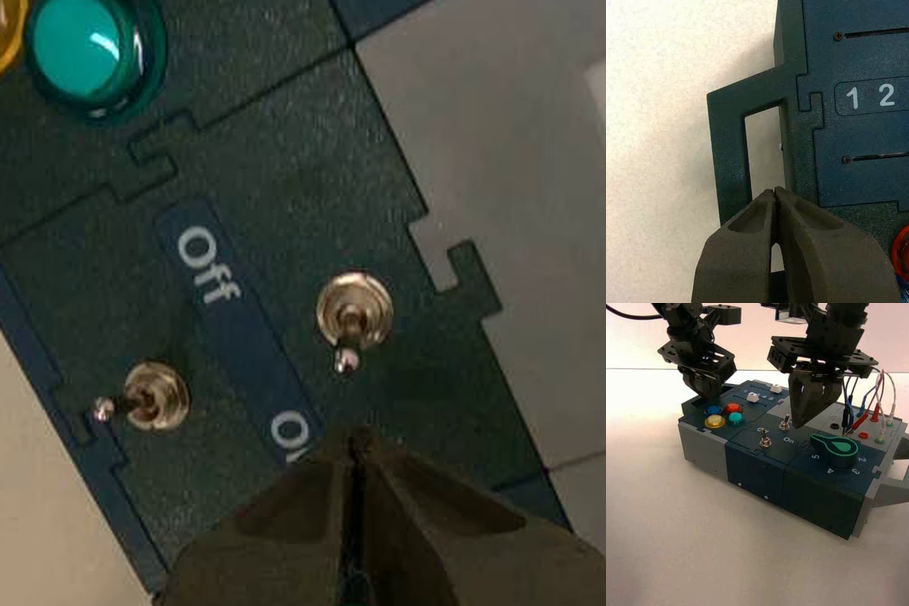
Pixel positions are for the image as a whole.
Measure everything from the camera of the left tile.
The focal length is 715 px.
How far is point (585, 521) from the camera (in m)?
0.156
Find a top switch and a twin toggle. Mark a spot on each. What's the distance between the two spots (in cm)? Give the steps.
Top switch: pixel (348, 315), depth ≈ 15.6 cm
Twin toggle: pixel (146, 401), depth ≈ 16.8 cm
Offset across the image ≈ 5.1 cm
Depth offset = 16.8 - 15.6 = 1.2 cm
Straight-line distance = √(offset across the image² + depth offset²) = √(5.1² + 1.2²) = 5.2 cm
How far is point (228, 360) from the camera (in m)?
0.166
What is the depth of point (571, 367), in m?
0.149
